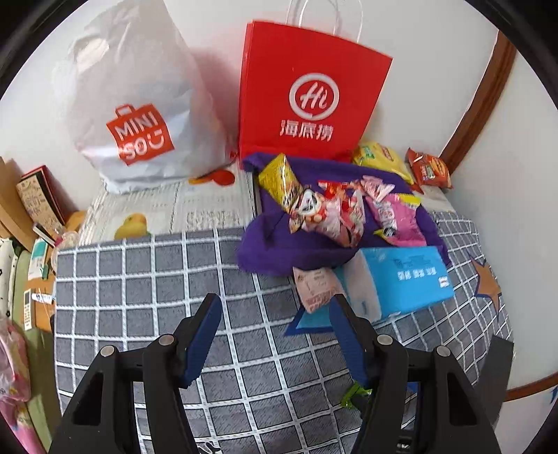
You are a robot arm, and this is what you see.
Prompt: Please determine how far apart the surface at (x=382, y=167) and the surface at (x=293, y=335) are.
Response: approx. 0.402 meters

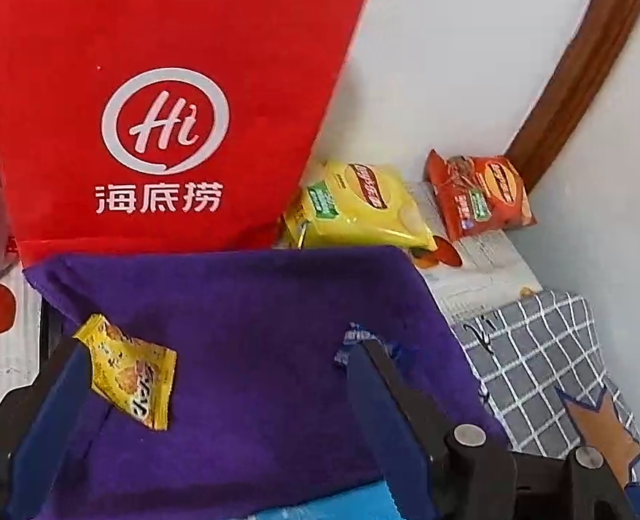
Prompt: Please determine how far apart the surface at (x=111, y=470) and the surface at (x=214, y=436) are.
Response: approx. 0.077 meters

